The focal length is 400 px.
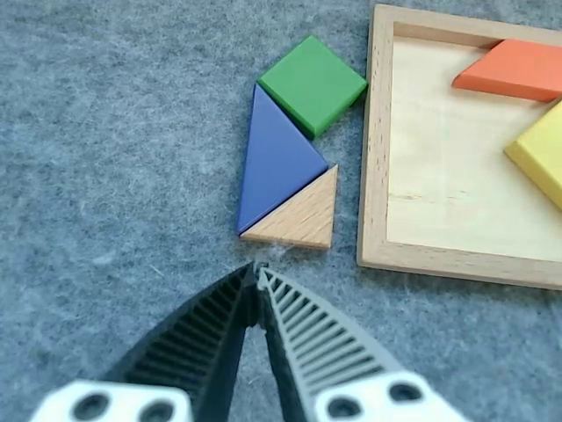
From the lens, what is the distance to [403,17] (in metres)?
0.178

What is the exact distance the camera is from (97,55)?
16.2 cm

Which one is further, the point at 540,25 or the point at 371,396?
the point at 540,25

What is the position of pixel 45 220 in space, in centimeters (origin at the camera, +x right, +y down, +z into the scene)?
(-8.0, 0.5, 14.2)

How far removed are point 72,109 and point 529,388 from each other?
202 mm

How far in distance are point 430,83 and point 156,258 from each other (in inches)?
5.29

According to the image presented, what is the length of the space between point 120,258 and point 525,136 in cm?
17.0

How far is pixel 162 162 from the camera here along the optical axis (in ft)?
0.499

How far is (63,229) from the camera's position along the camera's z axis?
0.141 metres

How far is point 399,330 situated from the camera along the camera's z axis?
0.474 feet

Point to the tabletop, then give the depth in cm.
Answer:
[106,132], 15.3 cm

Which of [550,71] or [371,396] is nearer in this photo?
[371,396]

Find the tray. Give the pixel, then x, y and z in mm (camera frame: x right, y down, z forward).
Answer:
(378, 132), at (43, -30, 163)

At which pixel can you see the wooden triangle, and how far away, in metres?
[303,215], 0.146 metres

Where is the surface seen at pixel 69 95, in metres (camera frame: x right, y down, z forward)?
(-0.079, -0.043, 0.156)

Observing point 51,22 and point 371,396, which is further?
point 51,22

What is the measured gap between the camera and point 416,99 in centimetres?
17.0

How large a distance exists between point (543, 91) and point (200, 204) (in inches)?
6.25

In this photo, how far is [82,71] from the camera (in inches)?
6.28

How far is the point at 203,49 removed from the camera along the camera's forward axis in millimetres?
168
